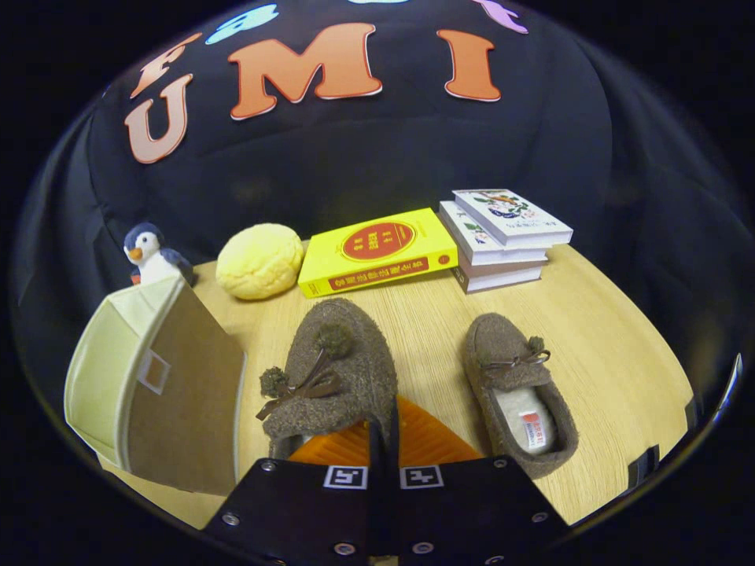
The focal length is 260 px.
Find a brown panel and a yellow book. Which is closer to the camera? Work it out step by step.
Brown panel: at (193, 401), depth ~ 18.2 cm
Yellow book: at (378, 251), depth ~ 43.0 cm
Compare the depths: 18.2 < 43.0
Answer: brown panel
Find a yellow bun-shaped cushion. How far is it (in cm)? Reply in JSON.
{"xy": [260, 261], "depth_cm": 38.3}
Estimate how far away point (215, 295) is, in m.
0.471
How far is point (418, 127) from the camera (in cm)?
49.9
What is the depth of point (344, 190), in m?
0.593
